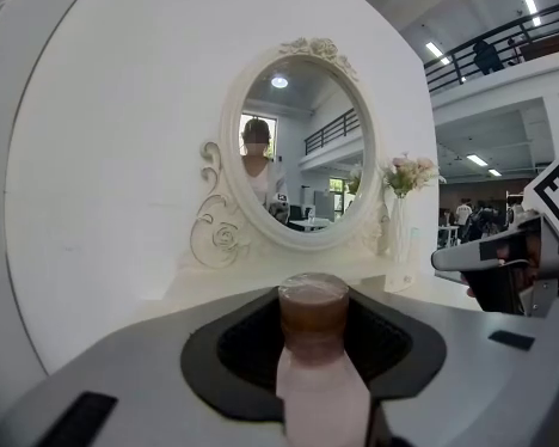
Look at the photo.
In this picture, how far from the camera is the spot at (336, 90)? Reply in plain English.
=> The photo places the spot at (336, 90) at a depth of 50.8 cm.
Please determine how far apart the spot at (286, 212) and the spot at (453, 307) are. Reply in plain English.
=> The distance from the spot at (286, 212) to the spot at (453, 307) is 53.2 cm.
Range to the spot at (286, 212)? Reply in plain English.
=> In camera coordinates, the spot at (286, 212) has a depth of 49.9 cm.
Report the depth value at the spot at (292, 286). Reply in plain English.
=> The distance from the camera to the spot at (292, 286) is 9.2 cm.
